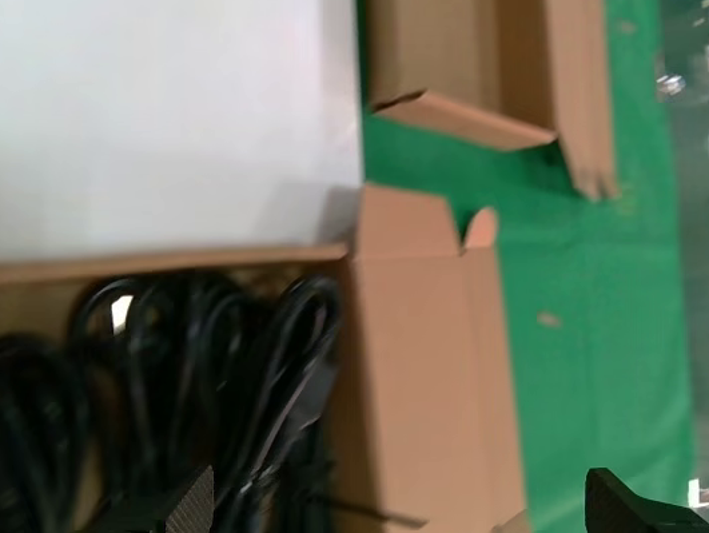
### Report the depth value at the spot at pixel (457, 259).
1: 78.9 in
2: 7.9 in
3: 36.7 in
4: 17.1 in
4

### Which is nearer to us in this shot, the spot at pixel (698, 500) or the spot at pixel (286, 420)?
1: the spot at pixel (286, 420)
2: the spot at pixel (698, 500)
1

### Is the spot at pixel (136, 444) less than 5.4 in out from the lens?
1: Yes
2: No
2

